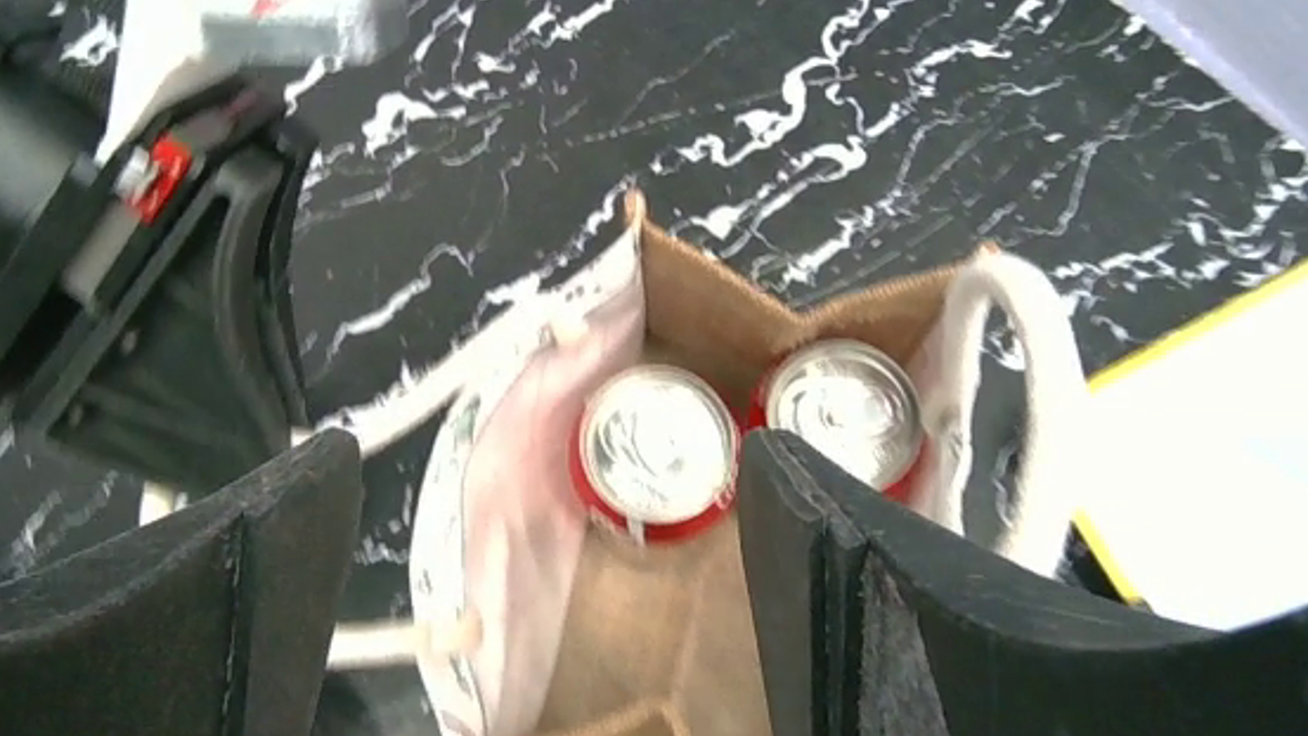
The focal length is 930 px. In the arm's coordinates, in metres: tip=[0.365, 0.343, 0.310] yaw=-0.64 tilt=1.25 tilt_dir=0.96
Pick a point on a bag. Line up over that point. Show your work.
Bag: at (594, 673)
Spot straight below the gripper: (618, 609)
Offset right in the picture ≈ -0.011 m
Offset up in the picture ≈ -0.027 m
Picture right, in the arm's axes = (cos(yaw), sin(yaw)) = (cos(-0.64), sin(-0.64)) = (0.802, -0.597)
Picture up, in the arm's axes = (-sin(yaw), cos(yaw)) = (0.597, 0.802)
Move = offset right · picture right + offset up · picture up = -0.011 · (0.802, -0.597) + (-0.027) · (0.597, 0.802) = (-0.025, -0.015) m
New position = tip + move = (0.365, 0.343) + (-0.025, -0.015) = (0.340, 0.328) m
Distance to move = √((-0.025)² + (-0.015)²) = 0.029 m
Lined up already (within 0.02 m)? 0.029 ≥ 0.02, so no
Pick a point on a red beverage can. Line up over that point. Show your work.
Red beverage can: at (654, 455)
Spot straight below the gripper: (618, 609)
Offset right in the picture ≈ 0.018 m
Offset up in the picture ≈ 0.042 m
Picture right, in the arm's axes = (cos(yaw), sin(yaw)) = (cos(-0.64), sin(-0.64)) = (0.802, -0.597)
Picture up, in the arm's axes = (-sin(yaw), cos(yaw)) = (0.597, 0.802)
Move = offset right · picture right + offset up · picture up = 0.018 · (0.802, -0.597) + 0.042 · (0.597, 0.802) = (0.040, 0.023) m
New position = tip + move = (0.365, 0.343) + (0.040, 0.023) = (0.405, 0.366) m
Distance to move = √(0.040² + 0.023²) = 0.046 m
Lined up already (within 0.02 m)? 0.046 ≥ 0.02, so no
